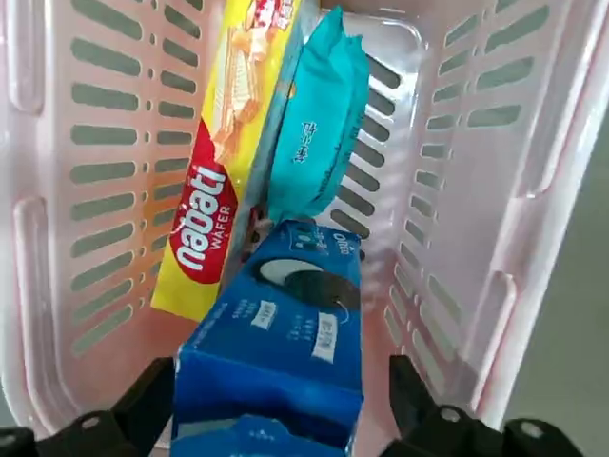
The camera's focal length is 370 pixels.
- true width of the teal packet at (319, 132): 0.05m.
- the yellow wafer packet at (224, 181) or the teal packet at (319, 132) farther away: The teal packet.
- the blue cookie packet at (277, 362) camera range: 0.12m.
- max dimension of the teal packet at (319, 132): 0.11m.
